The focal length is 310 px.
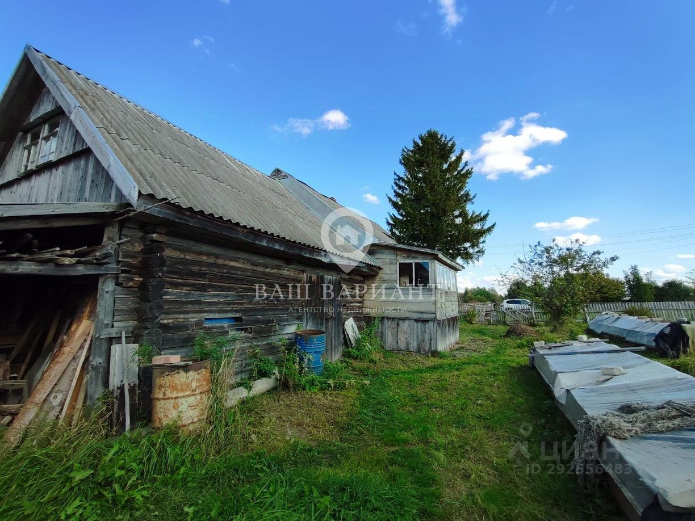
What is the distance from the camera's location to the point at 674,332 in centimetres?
800

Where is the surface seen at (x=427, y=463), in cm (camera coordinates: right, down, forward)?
(89, 226, 347)

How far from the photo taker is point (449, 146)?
70.3ft

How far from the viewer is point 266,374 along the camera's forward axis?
225 inches

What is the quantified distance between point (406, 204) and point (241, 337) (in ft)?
57.2

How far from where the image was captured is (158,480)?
2.85 m

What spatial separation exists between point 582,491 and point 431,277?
7423 millimetres

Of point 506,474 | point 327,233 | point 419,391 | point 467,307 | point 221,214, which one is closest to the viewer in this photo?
point 506,474

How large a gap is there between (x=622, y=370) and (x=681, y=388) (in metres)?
0.74

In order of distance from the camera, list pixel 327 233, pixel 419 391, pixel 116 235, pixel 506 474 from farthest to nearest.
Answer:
pixel 327 233 → pixel 419 391 → pixel 116 235 → pixel 506 474

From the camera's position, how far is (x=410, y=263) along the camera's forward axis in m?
10.6

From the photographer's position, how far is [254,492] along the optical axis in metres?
2.68

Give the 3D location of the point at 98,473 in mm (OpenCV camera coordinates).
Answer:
(-2151, 1837, 2693)

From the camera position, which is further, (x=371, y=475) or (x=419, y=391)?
(x=419, y=391)

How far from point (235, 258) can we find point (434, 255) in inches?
259

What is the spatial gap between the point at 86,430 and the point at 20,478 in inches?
24.3

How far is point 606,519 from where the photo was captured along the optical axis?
2520 mm

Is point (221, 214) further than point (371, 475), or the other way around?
point (221, 214)

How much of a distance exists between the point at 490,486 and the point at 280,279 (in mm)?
4796

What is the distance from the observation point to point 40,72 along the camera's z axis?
5.23m

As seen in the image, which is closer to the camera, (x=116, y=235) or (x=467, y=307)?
(x=116, y=235)

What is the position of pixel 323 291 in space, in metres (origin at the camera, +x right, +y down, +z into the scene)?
(-0.61, 0.80, 8.08)

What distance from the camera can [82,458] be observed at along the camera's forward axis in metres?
2.79
